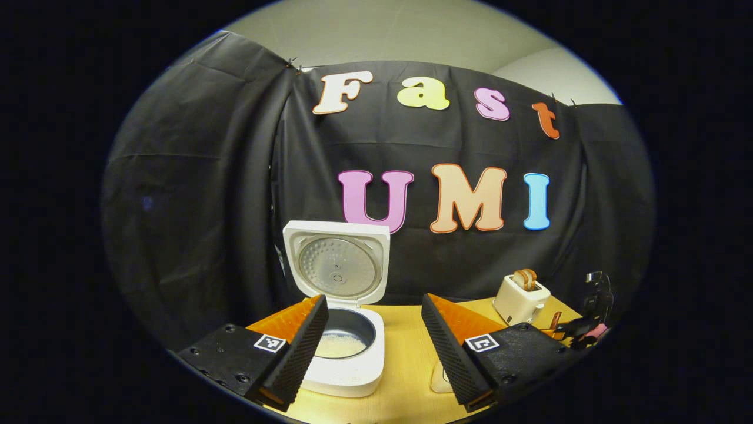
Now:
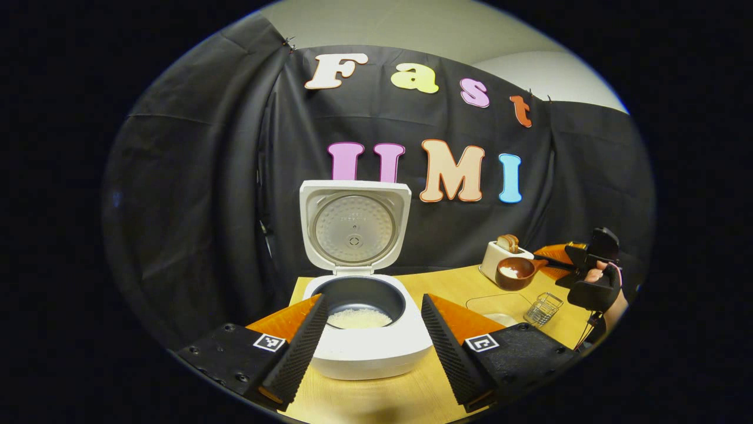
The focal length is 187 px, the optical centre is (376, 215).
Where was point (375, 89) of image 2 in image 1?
[381, 111]
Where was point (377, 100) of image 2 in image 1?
[384, 122]
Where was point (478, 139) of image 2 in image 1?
[498, 158]
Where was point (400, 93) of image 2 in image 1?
[408, 113]
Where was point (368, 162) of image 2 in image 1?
[377, 191]
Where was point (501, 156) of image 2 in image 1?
[526, 177]
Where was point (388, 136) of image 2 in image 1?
[396, 163]
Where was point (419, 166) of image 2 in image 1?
[430, 194]
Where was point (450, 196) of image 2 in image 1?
[466, 226]
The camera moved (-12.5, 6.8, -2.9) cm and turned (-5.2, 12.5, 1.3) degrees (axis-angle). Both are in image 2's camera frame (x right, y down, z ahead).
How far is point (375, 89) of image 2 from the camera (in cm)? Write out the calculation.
Match in image 1: (381, 111)
Lens distortion: too large to triangulate
Estimated depth ≈ 65.0 cm
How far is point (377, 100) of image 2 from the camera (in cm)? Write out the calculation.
Match in image 1: (384, 122)
Lens distortion: too large to triangulate
Estimated depth ≈ 66.4 cm
